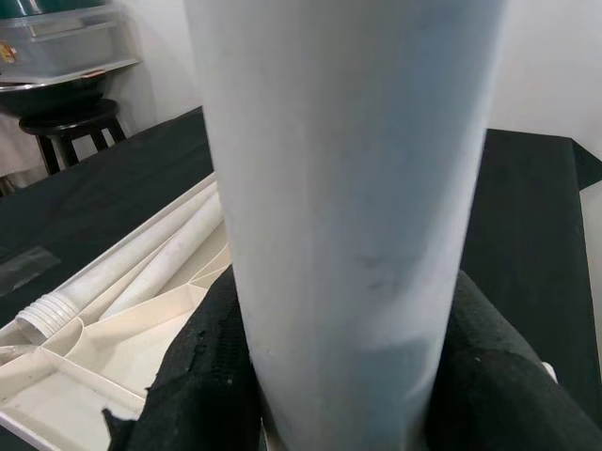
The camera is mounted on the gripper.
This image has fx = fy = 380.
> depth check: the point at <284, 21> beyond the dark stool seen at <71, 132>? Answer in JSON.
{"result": false}
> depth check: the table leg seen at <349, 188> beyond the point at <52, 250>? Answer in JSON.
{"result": false}
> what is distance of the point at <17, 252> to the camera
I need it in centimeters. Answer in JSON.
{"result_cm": 43.4}
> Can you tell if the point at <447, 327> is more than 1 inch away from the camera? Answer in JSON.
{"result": true}
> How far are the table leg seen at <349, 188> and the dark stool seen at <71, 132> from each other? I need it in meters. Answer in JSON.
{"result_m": 1.031}
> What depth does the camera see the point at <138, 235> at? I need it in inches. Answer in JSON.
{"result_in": 16.6}
